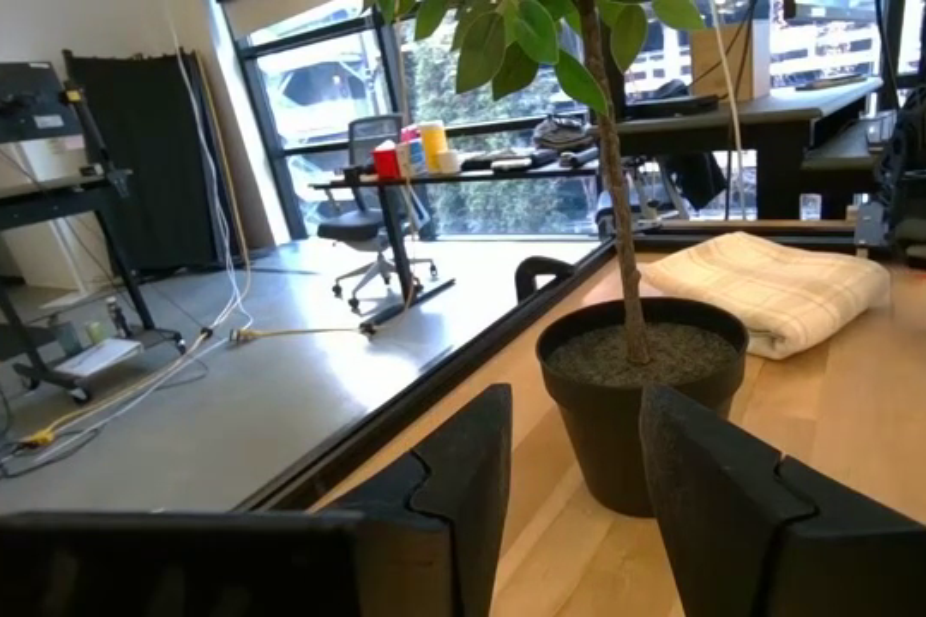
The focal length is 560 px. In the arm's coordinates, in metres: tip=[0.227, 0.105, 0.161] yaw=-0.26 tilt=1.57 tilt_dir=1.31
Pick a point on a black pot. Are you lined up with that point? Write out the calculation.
Black pot: pixel (599, 408)
Where the gripper would land, going straight down: below the picture
Offset right in the picture ≈ 0.015 m
Offset up in the picture ≈ 0.155 m
Picture right, in the arm's axes = (cos(yaw), sin(yaw)) = (cos(-0.26), sin(-0.26)) = (0.966, -0.257)
Picture up, in the arm's axes = (-sin(yaw), cos(yaw)) = (0.257, 0.966)
Move = offset right × picture right + offset up × picture up = 0.015 × (0.966, -0.257) + 0.155 × (0.257, 0.966) = (0.054, 0.146) m
Goal = tip + move = (0.227, 0.105) + (0.054, 0.146) = (0.281, 0.251) m
Length of the move = √(0.054² + 0.146²) = 0.156 m
Lined up (within 0.02 m)? 0.156 ≥ 0.02, so no
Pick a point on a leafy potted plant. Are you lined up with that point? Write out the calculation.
Leafy potted plant: pixel (630, 343)
Where the gripper would land, going straight down: below the picture
Offset right in the picture ≈ 0.039 m
Offset up in the picture ≈ 0.206 m
Picture right, in the arm's axes = (cos(yaw), sin(yaw)) = (cos(-0.26), sin(-0.26)) = (0.966, -0.257)
Picture up, in the arm's axes = (-sin(yaw), cos(yaw)) = (0.257, 0.966)
Move = offset right × picture right + offset up × picture up = 0.039 × (0.966, -0.257) + 0.206 × (0.257, 0.966) = (0.091, 0.189) m
Goal = tip + move = (0.227, 0.105) + (0.091, 0.189) = (0.318, 0.294) m
Length of the move = √(0.091² + 0.189²) = 0.210 m
Lined up (within 0.02 m)? 0.210 ≥ 0.02, so no
